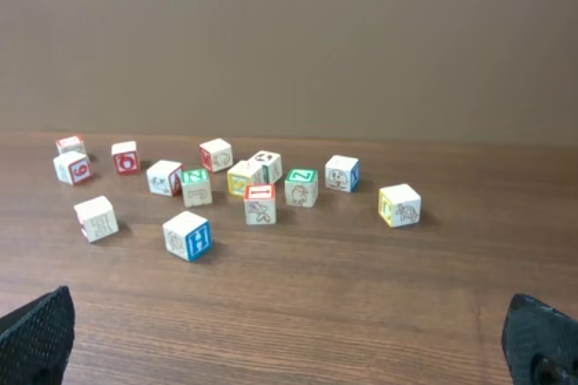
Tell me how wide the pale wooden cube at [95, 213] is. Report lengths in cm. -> 3.2 centimeters
